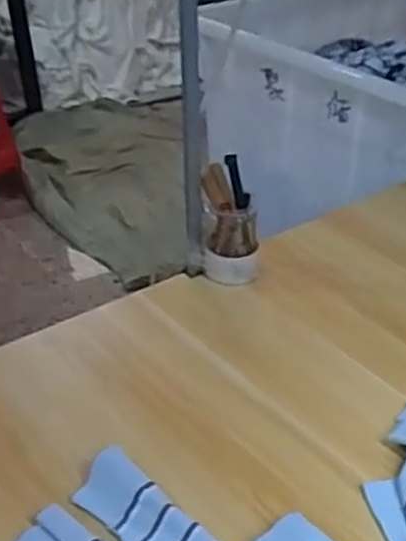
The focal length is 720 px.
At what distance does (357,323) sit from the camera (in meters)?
0.995

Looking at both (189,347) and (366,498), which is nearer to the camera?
(366,498)

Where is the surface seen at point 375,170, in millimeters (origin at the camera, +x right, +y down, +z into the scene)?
(337, -194, 1425)

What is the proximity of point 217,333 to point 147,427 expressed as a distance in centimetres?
21.3

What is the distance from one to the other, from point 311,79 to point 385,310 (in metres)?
0.633

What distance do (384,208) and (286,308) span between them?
0.343m

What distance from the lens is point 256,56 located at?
151.4 centimetres

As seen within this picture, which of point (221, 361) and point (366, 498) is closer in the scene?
point (366, 498)

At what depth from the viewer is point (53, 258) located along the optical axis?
2.514m

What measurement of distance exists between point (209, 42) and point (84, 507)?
111.4 centimetres

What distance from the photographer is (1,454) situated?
0.797 m

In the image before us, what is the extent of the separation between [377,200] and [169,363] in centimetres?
57.3

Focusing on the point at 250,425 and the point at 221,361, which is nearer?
the point at 250,425

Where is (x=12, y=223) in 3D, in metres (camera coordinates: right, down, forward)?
(-0.625, -0.144, 2.608)

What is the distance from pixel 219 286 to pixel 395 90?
575mm

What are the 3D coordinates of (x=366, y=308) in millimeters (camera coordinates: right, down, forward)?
(232, 54, 1013)

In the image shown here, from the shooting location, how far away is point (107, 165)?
109.65 inches

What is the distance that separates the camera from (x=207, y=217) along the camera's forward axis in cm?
103.9

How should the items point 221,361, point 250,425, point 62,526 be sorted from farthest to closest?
point 221,361, point 250,425, point 62,526

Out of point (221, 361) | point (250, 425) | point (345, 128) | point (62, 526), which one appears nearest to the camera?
point (62, 526)

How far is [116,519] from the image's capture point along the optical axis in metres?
0.713

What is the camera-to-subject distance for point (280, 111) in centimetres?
154.9

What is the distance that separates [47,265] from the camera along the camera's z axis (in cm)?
249.5
